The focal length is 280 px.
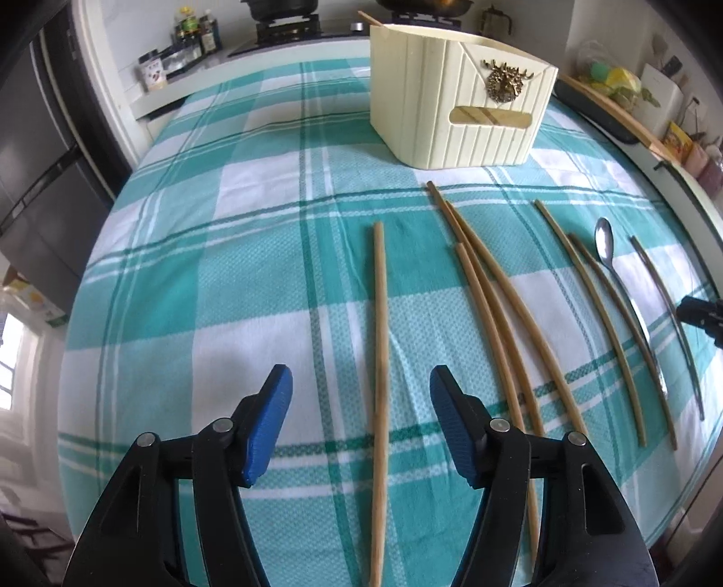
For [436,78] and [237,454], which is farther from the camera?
[436,78]

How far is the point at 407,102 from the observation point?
0.18m

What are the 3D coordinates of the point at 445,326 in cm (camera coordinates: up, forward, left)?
(-1.6, 15.7, -5.0)

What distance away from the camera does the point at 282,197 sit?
0.703ft

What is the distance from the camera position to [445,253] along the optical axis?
18.3cm

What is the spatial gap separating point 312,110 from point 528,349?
1.190ft

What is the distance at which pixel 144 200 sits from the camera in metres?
0.23

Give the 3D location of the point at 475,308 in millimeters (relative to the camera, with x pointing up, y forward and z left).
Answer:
(-6, 162, -71)

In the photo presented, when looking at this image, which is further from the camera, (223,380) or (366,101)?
(366,101)

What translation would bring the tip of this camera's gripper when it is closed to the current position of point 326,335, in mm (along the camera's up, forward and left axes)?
(14, 24, 18)

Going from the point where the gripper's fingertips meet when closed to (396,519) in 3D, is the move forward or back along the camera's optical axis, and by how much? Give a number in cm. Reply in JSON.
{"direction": "back", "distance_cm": 2.6}

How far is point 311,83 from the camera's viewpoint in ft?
1.23

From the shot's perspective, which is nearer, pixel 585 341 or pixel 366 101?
pixel 585 341

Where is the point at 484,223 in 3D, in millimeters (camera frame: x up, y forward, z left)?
(59, 197, -98)

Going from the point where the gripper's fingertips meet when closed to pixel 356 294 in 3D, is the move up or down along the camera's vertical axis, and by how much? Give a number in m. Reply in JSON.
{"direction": "up", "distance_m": 0.038}

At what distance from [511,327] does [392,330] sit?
0.248 feet

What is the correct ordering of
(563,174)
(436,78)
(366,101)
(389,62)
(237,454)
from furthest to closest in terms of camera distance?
1. (366,101)
2. (563,174)
3. (389,62)
4. (436,78)
5. (237,454)

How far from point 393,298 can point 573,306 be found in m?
0.14

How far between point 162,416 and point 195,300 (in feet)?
0.27

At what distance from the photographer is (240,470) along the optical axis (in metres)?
0.06

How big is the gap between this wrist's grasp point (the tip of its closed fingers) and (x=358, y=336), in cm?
2.8

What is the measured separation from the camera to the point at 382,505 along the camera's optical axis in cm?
10.8

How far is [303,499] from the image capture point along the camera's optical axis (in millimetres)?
111

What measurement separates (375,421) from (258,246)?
13.9cm

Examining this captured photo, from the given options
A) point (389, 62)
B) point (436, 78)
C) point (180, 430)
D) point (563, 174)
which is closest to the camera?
point (180, 430)

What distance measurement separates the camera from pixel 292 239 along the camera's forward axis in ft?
0.62
